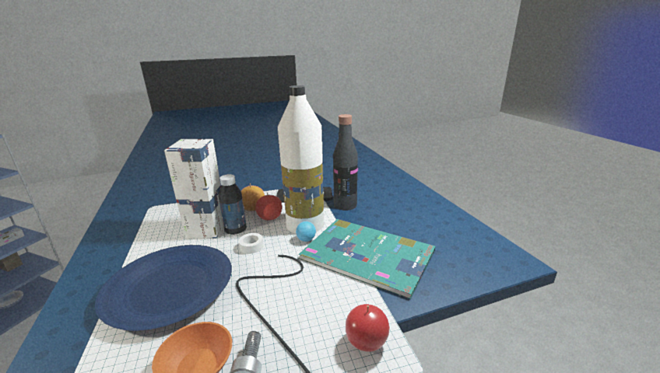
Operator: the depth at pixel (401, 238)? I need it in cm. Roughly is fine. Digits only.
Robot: 70
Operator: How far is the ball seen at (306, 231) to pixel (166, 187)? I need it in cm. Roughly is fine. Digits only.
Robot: 53
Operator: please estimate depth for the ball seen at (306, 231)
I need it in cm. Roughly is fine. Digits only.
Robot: 69
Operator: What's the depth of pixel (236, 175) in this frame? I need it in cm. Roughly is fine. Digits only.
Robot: 106
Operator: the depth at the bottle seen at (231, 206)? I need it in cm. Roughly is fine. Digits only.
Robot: 72
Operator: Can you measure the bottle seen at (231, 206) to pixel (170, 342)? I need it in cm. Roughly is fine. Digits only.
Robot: 31
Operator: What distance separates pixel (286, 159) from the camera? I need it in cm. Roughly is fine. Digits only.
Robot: 67
